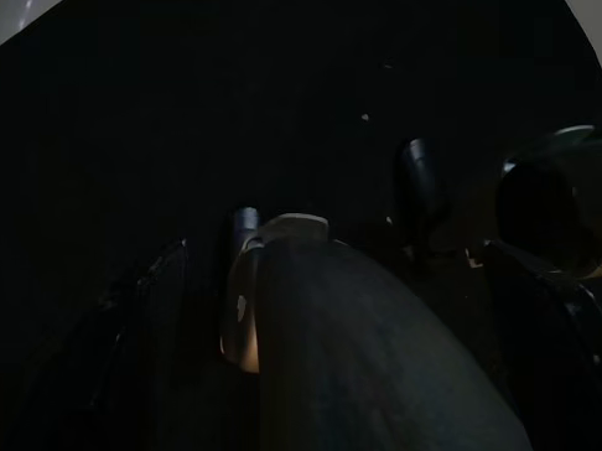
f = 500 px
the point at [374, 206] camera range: 67.9 cm
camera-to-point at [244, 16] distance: 61.4 cm
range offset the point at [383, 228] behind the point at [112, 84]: 9.5 cm
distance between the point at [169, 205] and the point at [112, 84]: 16.2 cm
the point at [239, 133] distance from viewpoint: 62.9 cm
